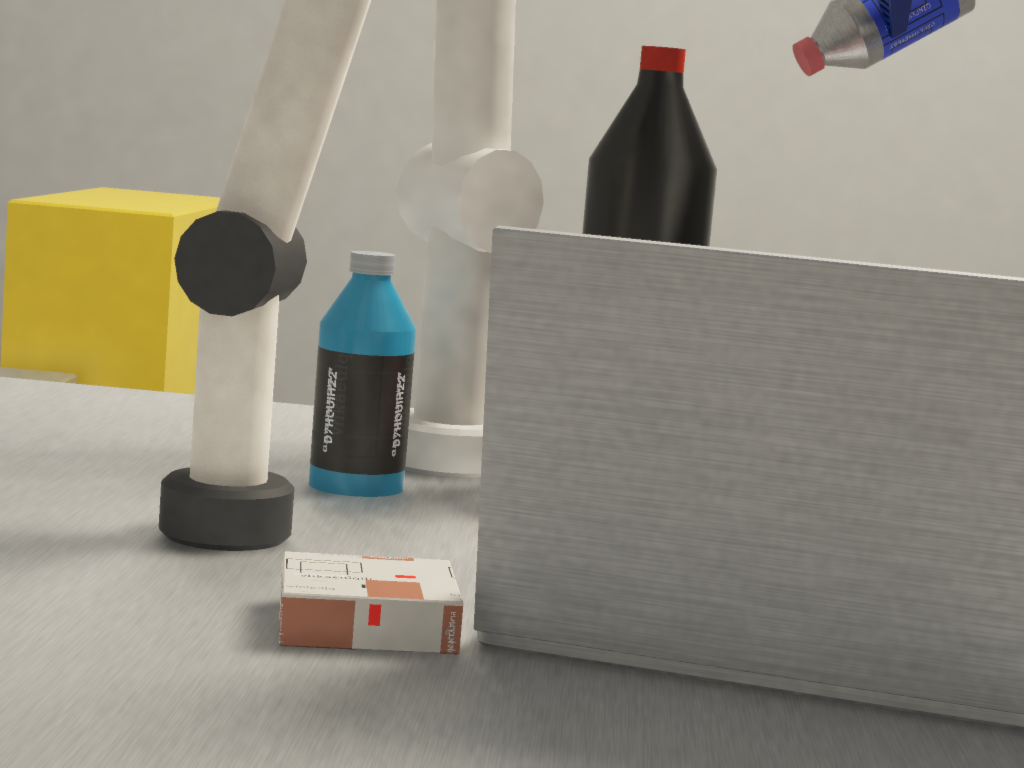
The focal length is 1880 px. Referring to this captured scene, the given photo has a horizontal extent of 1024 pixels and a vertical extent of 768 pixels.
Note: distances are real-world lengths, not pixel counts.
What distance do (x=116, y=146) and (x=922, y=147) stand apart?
1958mm

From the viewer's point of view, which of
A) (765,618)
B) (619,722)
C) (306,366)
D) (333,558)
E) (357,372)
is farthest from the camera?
(306,366)

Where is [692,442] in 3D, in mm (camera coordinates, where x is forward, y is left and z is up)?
(870, -84, -27)

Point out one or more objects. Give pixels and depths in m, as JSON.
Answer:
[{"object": "box", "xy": [369, 603], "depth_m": 0.900}, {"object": "bottle", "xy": [868, 34], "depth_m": 1.530}]

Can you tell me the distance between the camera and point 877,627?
86.9 centimetres

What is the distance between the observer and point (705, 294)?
2.790 feet

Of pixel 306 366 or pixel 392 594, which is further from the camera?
pixel 306 366

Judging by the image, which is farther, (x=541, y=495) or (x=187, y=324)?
(x=187, y=324)

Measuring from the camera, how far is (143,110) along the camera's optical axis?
4.610 metres

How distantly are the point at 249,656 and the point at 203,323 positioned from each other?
0.854 ft

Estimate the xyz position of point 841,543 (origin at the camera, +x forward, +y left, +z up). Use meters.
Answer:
(0.863, -0.151, -0.073)

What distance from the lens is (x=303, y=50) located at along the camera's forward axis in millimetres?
1038

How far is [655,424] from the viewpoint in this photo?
2.861 feet

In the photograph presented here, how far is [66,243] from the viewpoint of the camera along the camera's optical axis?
2675mm

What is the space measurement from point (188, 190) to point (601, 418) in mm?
3874

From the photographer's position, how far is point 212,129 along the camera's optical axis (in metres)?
4.602

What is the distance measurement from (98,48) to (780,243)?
5.675ft

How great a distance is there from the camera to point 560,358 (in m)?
0.876
